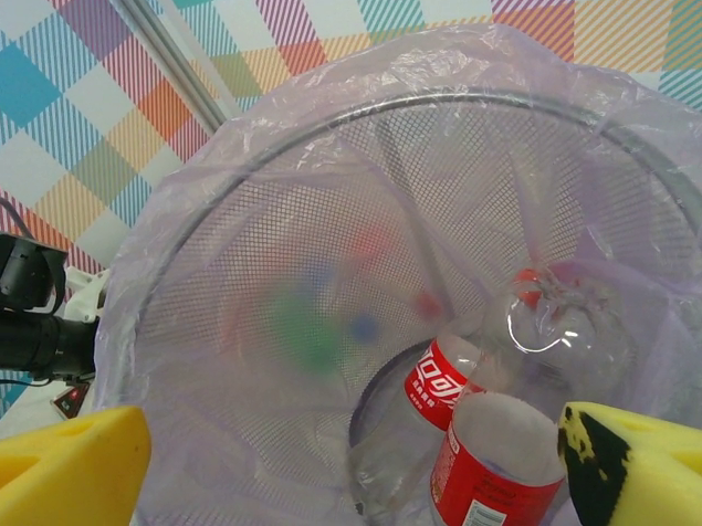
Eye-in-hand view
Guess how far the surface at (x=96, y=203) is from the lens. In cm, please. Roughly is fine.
77 centimetres
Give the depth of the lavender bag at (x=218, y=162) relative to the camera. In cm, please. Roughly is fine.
26 centimetres
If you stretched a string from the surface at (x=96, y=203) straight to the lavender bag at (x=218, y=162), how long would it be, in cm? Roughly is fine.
63 centimetres
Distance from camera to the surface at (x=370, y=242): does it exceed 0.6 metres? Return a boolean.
False
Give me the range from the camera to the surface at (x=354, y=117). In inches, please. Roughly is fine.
10 inches
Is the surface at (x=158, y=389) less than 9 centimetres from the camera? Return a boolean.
False
